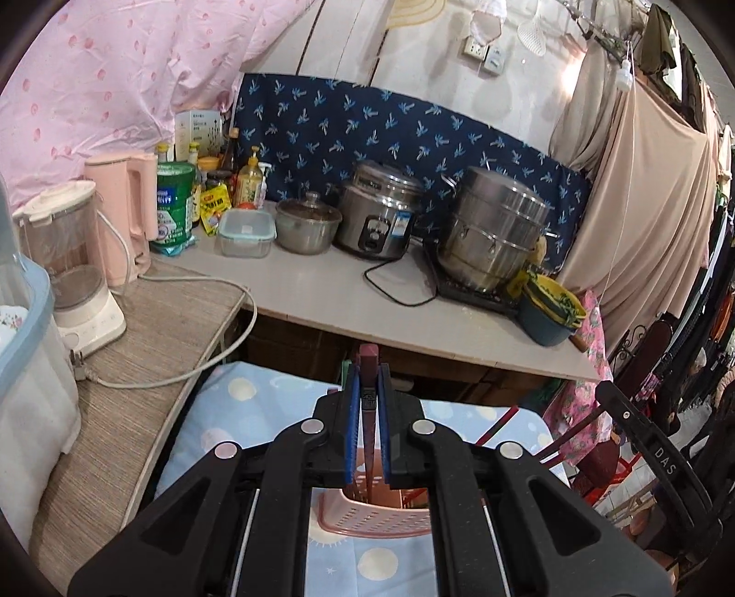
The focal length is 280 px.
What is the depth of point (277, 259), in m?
0.679
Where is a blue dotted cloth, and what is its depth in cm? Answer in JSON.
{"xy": [246, 402], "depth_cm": 38.0}
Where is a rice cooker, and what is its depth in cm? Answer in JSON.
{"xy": [379, 206], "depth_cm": 72.3}
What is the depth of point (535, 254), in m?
0.814
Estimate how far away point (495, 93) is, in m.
0.823
